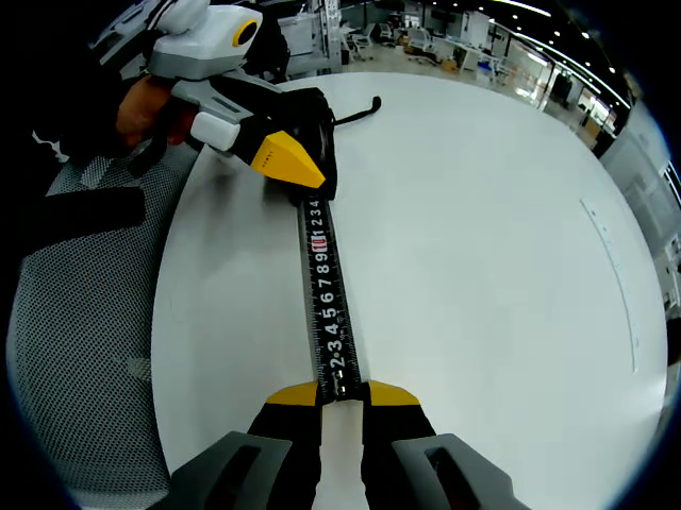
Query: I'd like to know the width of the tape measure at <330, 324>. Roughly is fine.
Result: 2 centimetres
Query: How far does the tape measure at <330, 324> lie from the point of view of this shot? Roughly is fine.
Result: 12 centimetres
